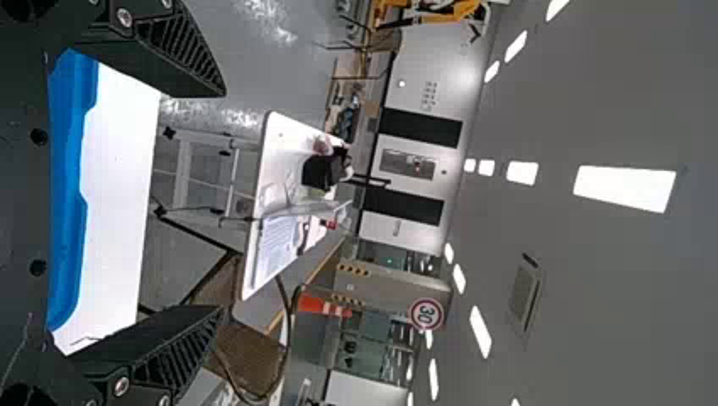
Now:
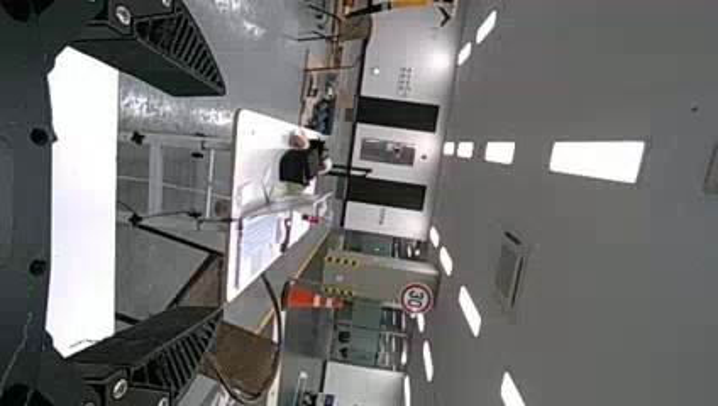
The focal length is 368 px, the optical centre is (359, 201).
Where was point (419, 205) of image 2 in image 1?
[435, 220]
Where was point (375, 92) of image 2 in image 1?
[399, 104]
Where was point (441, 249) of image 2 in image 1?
[454, 266]
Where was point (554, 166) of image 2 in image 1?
[578, 190]
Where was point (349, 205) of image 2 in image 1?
[365, 215]
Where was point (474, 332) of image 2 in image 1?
[484, 354]
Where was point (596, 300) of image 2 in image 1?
[615, 331]
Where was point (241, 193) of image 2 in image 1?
[264, 194]
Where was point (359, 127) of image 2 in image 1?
[381, 138]
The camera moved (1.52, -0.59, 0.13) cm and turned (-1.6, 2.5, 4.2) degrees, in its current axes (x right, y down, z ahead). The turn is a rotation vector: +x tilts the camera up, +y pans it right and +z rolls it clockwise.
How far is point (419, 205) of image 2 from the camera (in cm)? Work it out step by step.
In image 1: (435, 220)
Lens distortion: small
Corrected for the turn = (435, 220) rotated by (1.6, -2.5, -4.2) degrees = (419, 205)
Disparity in x = 419 − 419 = 0 px, too small to triangulate
Depth by eye ≈ 955.2 cm
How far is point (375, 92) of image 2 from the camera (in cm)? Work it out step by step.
In image 1: (399, 104)
Lens distortion: small
Corrected for the turn = (399, 104) rotated by (1.6, -2.5, -4.2) degrees = (375, 91)
Disparity in y = 91 − 92 = -1 px, too small to triangulate
Depth by eye ≈ 934.2 cm
